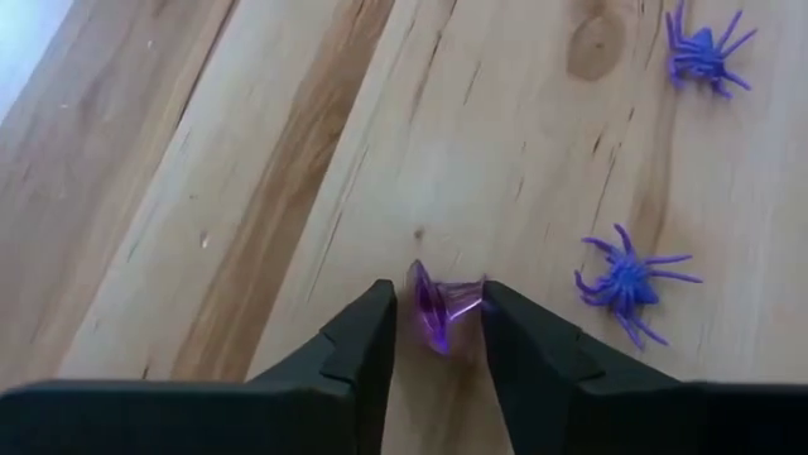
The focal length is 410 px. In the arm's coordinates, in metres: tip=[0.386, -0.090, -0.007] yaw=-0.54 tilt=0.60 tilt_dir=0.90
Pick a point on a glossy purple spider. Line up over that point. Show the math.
Glossy purple spider: at (434, 305)
Spot straight below the gripper: (444, 302)
Offset right in the image ≈ -0.002 m
Offset up in the image ≈ 0.000 m
Image right, in the arm's axes = (cos(yaw), sin(yaw)) = (cos(-0.54), sin(-0.54)) = (0.858, -0.514)
Image up, in the arm's axes = (-sin(yaw), cos(yaw)) = (0.514, 0.858)
Move = offset right × image right + offset up × image up = -0.002 × (0.858, -0.514) + 0.000 × (0.514, 0.858) = (-0.002, 0.001) m
Target = tip + move = (0.386, -0.090) + (-0.002, 0.001) = (0.384, -0.089) m
Length of the move = √((-0.002)² + 0.001²) = 0.002 m
Lined up before moving (within 0.02 m)? 0.002 < 0.02, so yes
